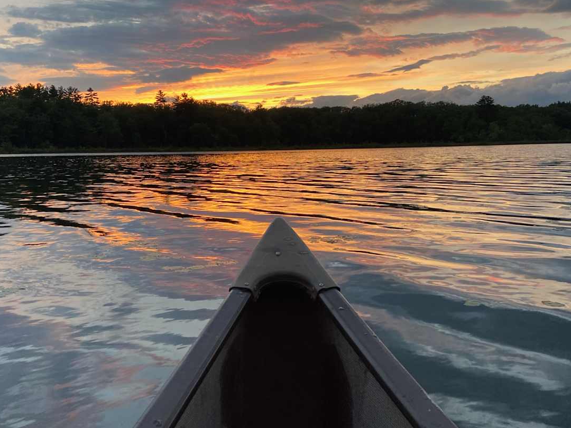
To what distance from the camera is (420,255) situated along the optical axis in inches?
290

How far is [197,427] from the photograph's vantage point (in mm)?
2266

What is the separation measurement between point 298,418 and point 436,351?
5.98 feet

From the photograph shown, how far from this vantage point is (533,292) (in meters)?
5.48

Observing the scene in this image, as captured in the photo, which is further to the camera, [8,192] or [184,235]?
[8,192]

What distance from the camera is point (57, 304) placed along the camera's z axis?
5.54 m

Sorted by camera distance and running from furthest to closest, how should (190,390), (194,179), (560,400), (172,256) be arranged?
(194,179) → (172,256) → (560,400) → (190,390)

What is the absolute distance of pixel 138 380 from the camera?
3.78 metres

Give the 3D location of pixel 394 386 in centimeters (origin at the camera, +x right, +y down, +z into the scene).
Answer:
(46, 74, 200)

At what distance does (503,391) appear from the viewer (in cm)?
346

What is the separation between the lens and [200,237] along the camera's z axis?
931 cm

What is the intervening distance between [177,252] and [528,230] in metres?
6.54

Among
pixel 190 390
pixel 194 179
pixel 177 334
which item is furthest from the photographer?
pixel 194 179

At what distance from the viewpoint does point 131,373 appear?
12.8 ft

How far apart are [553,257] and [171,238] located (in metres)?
6.60

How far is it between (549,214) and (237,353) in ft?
33.4

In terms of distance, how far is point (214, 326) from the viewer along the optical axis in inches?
97.4

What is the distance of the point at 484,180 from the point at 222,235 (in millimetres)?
14577

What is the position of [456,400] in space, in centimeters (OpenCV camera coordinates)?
(122, 133, 336)

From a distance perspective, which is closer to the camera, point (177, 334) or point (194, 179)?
point (177, 334)

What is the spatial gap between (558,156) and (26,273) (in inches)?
1874

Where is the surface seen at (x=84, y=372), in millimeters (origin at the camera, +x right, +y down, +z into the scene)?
(-1666, 1317, 3925)

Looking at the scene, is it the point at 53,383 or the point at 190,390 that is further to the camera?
the point at 53,383
